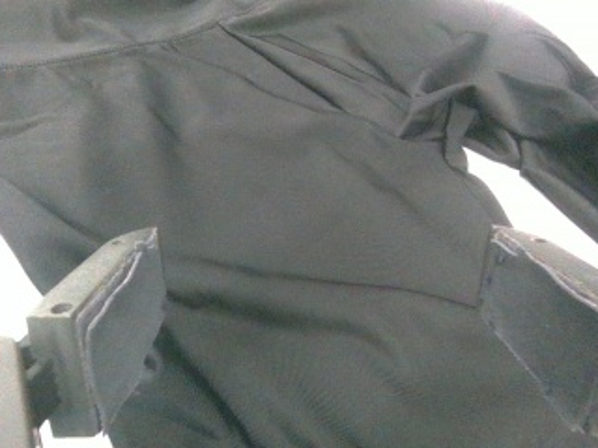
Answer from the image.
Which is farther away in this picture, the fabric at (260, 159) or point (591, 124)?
point (591, 124)

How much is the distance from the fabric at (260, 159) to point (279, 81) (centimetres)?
6.2 cm

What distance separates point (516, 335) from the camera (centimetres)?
8.6 cm

